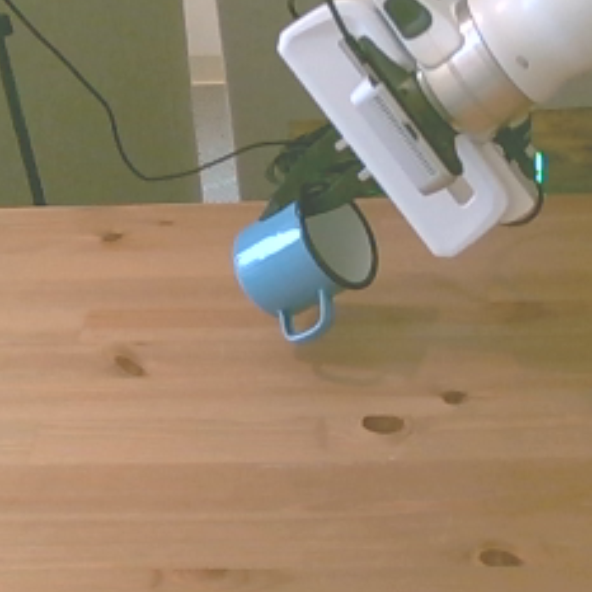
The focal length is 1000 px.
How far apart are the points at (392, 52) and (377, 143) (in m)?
0.068
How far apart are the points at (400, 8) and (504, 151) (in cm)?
12.3
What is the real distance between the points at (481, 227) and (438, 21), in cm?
14.7
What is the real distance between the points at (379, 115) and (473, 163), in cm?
7.2
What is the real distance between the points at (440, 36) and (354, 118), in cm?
8.8
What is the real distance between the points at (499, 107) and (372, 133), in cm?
9.3
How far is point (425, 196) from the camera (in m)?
0.695
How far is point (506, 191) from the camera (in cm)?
67.9
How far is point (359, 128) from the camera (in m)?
0.685
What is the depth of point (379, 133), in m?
0.683
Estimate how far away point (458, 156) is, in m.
0.677
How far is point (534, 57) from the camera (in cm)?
61.6
